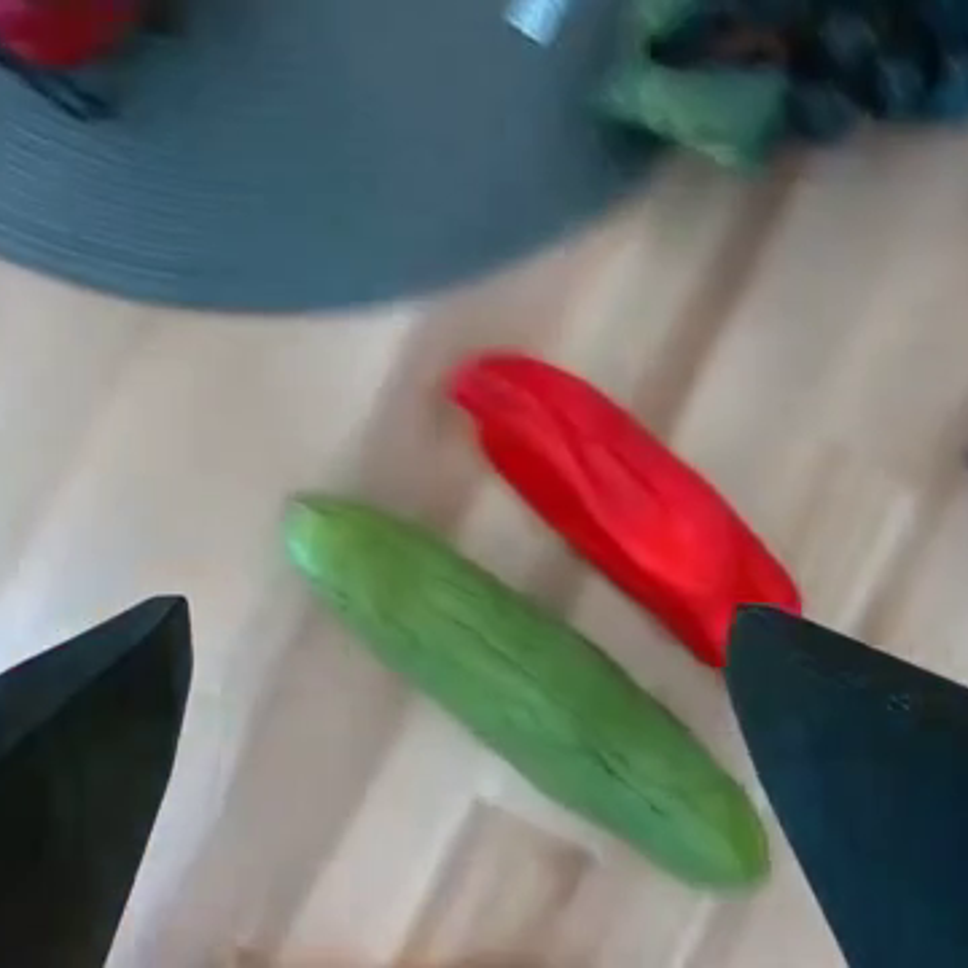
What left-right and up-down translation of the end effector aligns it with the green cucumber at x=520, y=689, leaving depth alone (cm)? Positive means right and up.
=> 2.2, -7.4
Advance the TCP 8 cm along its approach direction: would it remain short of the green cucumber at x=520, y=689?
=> Yes.
